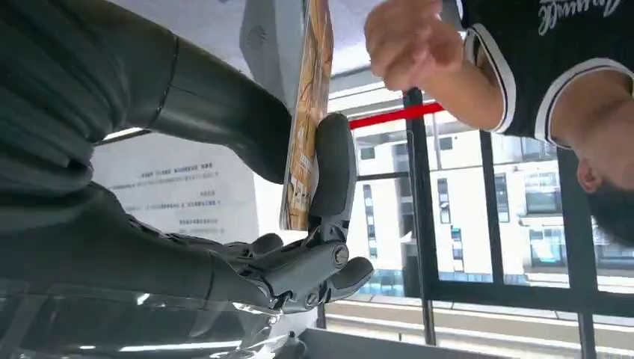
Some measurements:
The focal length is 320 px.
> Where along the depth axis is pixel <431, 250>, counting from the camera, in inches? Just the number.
133.7
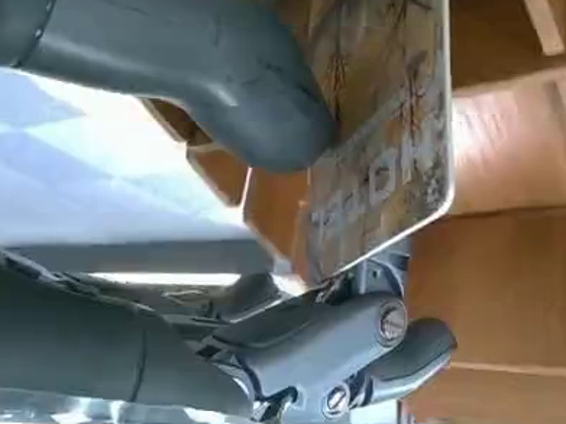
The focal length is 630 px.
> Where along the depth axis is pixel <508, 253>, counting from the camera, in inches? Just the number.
8.9
